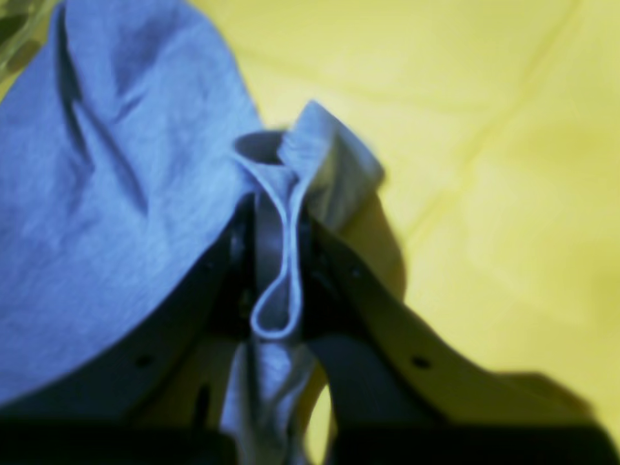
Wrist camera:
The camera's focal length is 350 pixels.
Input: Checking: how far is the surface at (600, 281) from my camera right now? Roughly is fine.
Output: 16 centimeters
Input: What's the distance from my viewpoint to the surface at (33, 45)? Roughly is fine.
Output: 37 centimeters
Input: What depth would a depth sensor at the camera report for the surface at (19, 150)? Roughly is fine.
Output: 31 centimeters
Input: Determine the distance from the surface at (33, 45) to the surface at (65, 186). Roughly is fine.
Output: 23 centimeters
